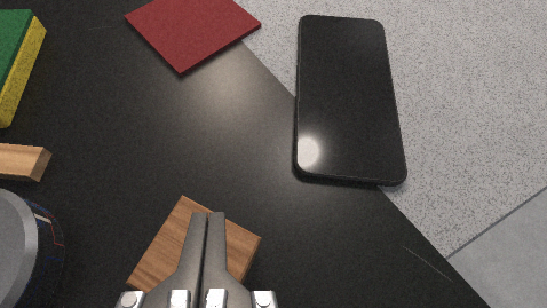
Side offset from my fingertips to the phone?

3.6 inches right

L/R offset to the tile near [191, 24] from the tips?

1.3 inches left

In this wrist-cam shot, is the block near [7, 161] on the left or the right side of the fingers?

left

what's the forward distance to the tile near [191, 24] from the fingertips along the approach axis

about 7.8 inches

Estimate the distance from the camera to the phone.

about 9.1 inches

